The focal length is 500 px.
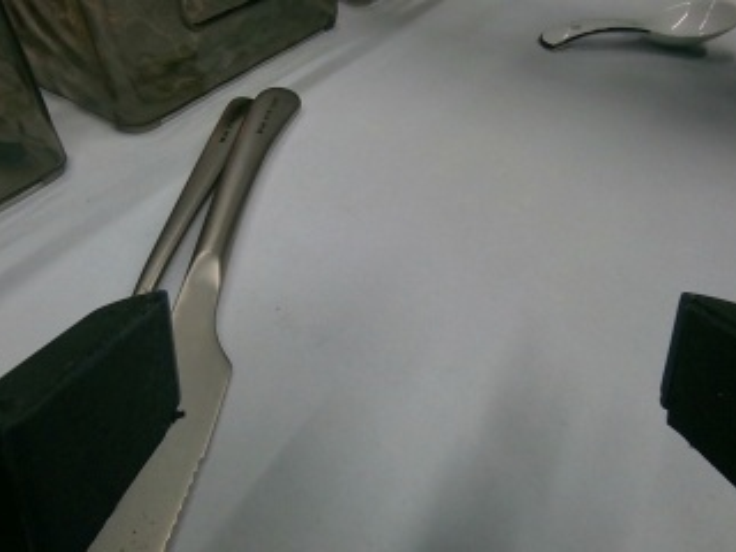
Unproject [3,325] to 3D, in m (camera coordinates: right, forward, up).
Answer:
(-0.103, 0.142, -0.014)

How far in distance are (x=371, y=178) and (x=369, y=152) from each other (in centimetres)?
1.7

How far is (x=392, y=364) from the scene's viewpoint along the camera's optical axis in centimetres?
14.6

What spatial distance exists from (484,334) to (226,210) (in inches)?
3.80

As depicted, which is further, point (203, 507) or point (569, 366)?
point (569, 366)

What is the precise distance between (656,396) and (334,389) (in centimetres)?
9.6

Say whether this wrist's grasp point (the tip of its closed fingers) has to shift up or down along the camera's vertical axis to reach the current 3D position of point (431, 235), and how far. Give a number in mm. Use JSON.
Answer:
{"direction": "up", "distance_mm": 22}

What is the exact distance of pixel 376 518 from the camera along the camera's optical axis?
11.8 centimetres

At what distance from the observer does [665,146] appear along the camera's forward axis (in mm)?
240

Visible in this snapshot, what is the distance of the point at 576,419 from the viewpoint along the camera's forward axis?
140 mm

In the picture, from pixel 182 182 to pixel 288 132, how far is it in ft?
0.171

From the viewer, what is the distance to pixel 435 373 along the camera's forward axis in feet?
0.478

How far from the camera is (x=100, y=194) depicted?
0.180 metres

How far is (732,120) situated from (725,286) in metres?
0.136

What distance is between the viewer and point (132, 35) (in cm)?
18.1

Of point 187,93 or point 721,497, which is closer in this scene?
point 721,497

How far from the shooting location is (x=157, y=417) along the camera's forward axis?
0.261ft

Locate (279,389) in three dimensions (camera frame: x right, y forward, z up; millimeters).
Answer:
(-24, 137, -31)

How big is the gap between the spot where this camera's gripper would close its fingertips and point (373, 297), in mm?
49

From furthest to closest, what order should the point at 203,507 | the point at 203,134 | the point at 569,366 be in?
the point at 203,134 > the point at 569,366 > the point at 203,507

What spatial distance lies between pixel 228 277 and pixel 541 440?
0.346ft

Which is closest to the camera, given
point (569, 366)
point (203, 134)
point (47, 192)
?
point (569, 366)

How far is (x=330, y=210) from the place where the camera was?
7.33 inches

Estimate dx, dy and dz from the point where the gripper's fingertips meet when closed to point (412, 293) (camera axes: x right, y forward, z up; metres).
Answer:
(0.004, 0.051, 0.002)

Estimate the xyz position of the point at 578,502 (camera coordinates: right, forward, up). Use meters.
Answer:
(0.053, 0.125, -0.057)

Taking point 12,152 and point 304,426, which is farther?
point 12,152

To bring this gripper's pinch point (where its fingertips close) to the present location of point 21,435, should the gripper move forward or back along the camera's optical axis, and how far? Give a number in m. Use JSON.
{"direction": "back", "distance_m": 0.060}
